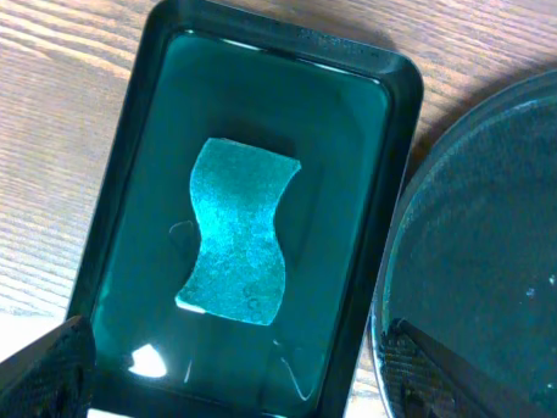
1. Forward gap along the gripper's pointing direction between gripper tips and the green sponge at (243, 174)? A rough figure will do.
17 cm
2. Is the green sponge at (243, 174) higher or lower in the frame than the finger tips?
higher
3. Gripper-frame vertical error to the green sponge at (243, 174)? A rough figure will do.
down by 3 cm
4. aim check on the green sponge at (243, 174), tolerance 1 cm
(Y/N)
N
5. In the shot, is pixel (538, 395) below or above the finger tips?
below
